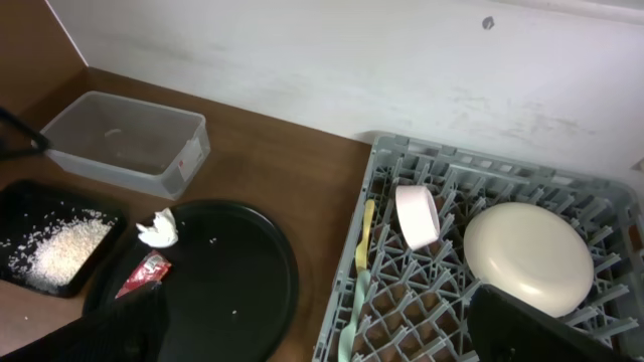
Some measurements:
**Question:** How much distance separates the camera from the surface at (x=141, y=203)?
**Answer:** 69.5 cm

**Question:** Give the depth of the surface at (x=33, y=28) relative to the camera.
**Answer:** 83.0 cm

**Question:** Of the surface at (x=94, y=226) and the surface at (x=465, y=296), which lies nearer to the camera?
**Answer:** the surface at (x=465, y=296)

